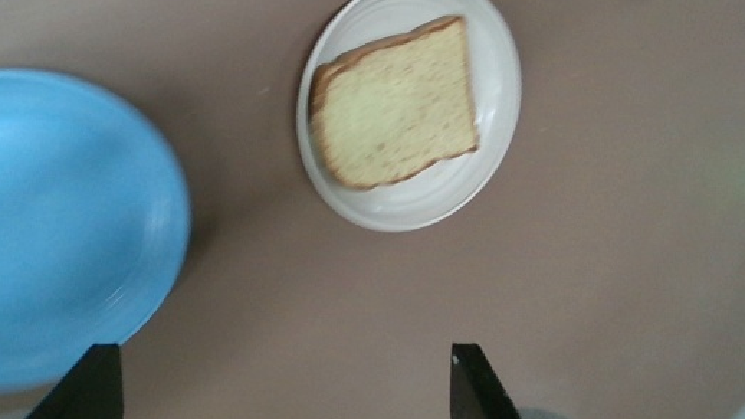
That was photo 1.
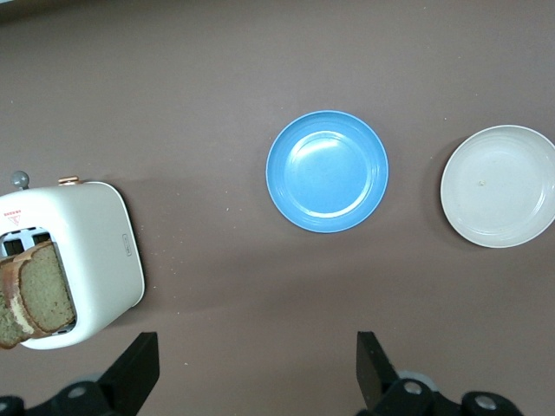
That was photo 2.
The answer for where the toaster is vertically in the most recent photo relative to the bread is up.
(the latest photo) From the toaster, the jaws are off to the right as seen in the photo.
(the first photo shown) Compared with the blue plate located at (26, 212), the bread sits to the right in the photo.
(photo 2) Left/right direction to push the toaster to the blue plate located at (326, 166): right.
